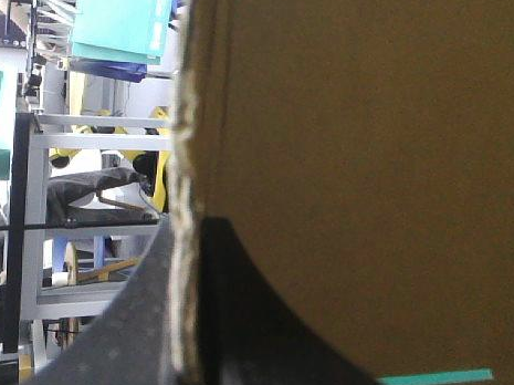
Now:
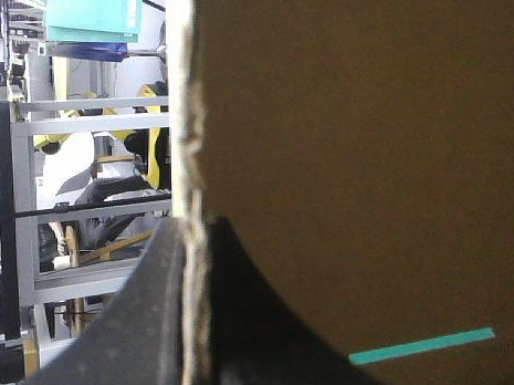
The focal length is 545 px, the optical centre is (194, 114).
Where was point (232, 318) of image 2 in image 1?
on the gripper
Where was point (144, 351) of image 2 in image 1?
on the gripper
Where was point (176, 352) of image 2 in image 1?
on the gripper
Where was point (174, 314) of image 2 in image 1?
on the gripper
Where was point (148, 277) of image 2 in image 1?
on the gripper
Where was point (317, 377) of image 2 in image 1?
on the gripper
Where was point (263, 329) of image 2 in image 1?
on the gripper
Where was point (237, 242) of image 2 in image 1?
on the gripper
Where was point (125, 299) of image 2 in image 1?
on the gripper
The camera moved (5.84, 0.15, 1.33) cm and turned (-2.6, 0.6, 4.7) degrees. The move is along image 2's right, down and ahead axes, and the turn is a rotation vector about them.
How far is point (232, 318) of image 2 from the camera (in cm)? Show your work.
In image 1: it moves with the camera, so can't triangulate
Depth by eye ≈ 7.9 cm
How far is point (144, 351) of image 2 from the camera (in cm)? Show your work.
In image 1: it moves with the camera, so can't triangulate
Depth by eye ≈ 7.0 cm
